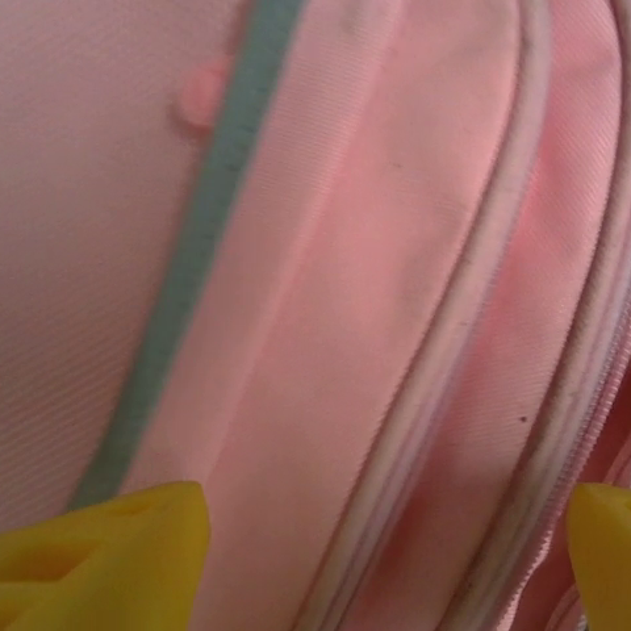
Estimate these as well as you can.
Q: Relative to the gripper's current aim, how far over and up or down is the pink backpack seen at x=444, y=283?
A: 11 mm right and 35 mm up should do it.
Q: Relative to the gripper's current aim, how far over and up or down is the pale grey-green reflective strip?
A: 30 mm left and 61 mm up should do it.
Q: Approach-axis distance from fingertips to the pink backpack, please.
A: That'd be 21 mm.
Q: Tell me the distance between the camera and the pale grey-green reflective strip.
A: Close to 99 mm.
